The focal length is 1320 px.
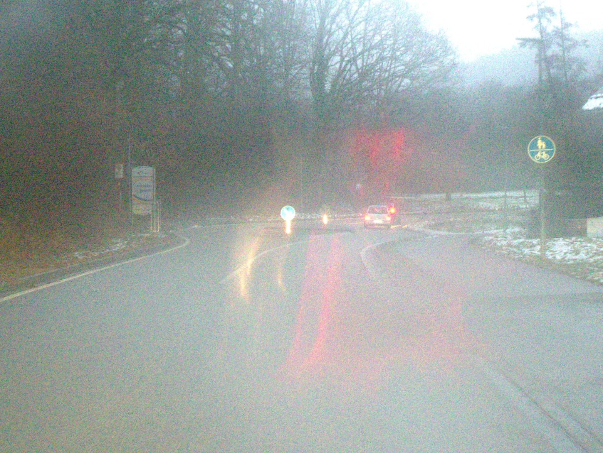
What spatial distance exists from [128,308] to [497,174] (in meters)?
12.9

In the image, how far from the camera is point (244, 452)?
814cm

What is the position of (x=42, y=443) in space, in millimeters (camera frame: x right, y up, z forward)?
(-1636, -1359, 8348)

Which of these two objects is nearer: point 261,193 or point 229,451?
point 229,451

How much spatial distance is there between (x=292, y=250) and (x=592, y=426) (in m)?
45.7

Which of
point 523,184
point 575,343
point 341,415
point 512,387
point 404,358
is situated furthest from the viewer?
point 523,184

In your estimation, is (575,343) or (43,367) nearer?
(43,367)

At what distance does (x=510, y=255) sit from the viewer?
3589cm

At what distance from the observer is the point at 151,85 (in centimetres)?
5349

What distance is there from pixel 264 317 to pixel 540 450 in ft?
30.6

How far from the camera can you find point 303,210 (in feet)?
180

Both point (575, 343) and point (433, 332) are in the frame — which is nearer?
point (575, 343)

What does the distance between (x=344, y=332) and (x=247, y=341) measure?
5.81 ft

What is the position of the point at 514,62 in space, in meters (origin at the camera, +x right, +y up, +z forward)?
(4.70, 3.58, 29.05)

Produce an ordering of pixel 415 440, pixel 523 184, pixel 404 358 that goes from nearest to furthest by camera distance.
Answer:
pixel 415 440 < pixel 404 358 < pixel 523 184

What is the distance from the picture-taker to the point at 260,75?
59.3 m

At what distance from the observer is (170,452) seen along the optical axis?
8053mm

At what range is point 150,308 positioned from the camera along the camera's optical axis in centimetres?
1816

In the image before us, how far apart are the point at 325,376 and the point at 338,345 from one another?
2594 mm

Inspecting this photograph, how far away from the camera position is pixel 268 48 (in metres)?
60.1

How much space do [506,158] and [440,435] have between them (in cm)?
2111

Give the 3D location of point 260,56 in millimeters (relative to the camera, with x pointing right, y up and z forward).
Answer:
(-1872, 7661, 59801)

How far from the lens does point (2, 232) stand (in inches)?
1119
